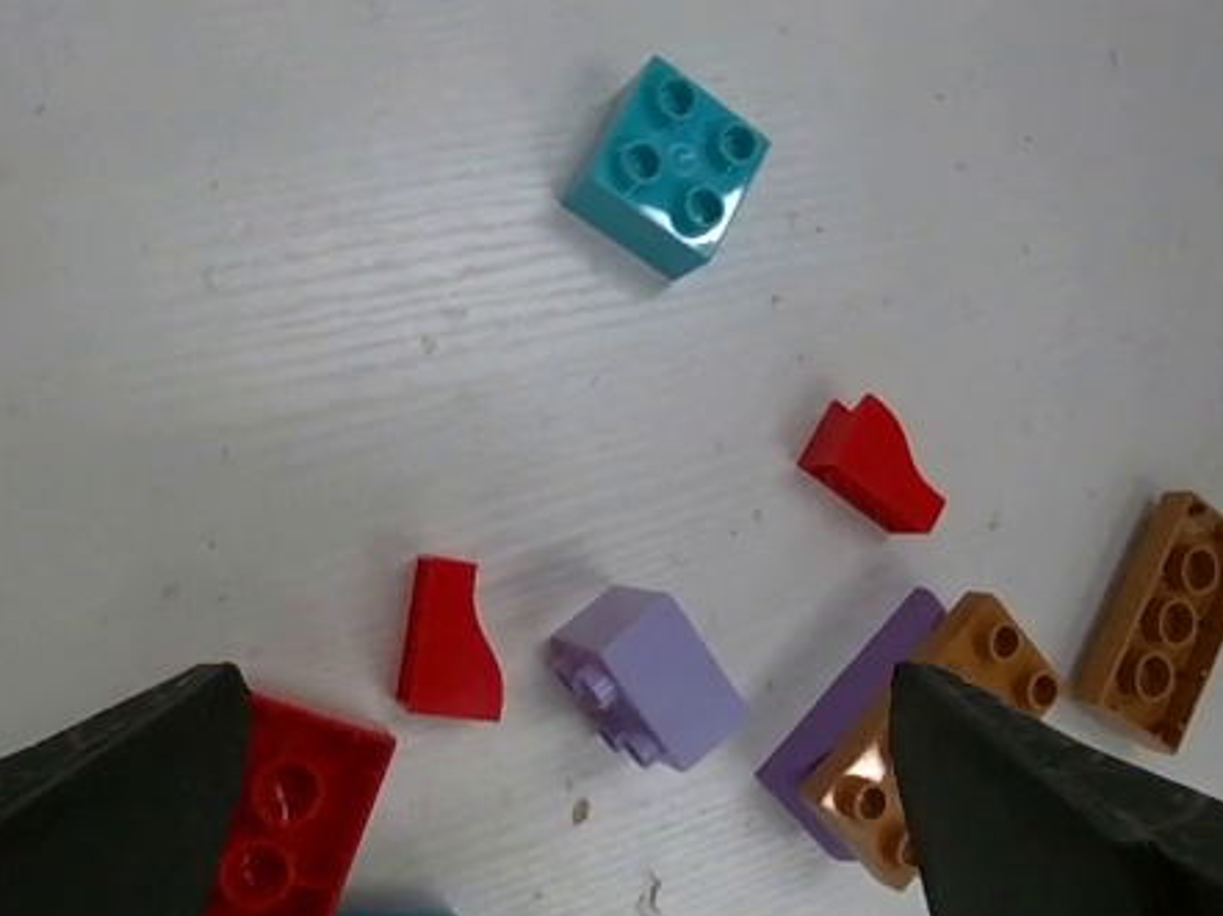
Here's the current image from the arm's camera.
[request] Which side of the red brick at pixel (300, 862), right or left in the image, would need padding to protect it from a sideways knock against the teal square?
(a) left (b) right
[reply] b
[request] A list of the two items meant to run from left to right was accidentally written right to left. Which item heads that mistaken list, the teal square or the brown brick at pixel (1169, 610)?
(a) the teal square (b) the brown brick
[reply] b
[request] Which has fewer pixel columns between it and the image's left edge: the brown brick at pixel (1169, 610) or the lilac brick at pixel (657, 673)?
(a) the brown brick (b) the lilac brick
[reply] b
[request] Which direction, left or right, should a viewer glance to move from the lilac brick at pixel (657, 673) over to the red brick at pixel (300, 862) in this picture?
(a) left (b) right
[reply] a
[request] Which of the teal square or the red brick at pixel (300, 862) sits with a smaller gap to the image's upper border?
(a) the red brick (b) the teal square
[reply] b
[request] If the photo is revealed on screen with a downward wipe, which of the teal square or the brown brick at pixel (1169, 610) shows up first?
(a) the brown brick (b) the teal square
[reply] b
